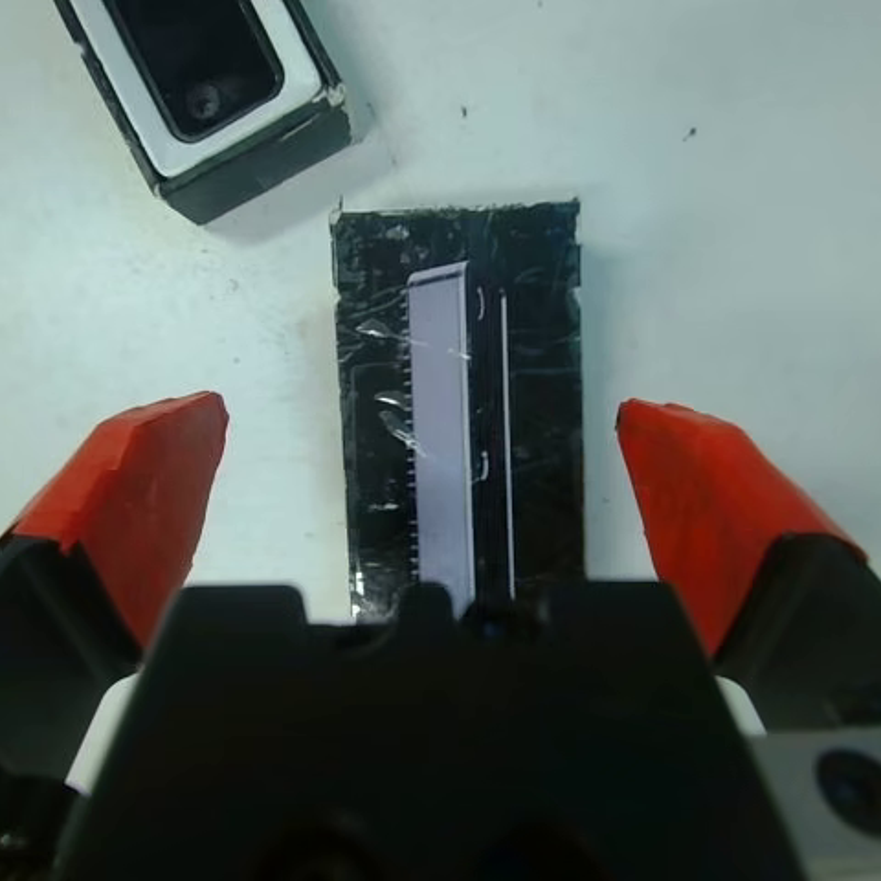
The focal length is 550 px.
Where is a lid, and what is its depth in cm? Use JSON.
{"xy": [514, 331], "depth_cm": 12.2}
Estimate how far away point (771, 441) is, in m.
0.147
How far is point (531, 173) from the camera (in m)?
0.144
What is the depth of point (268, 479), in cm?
15.7
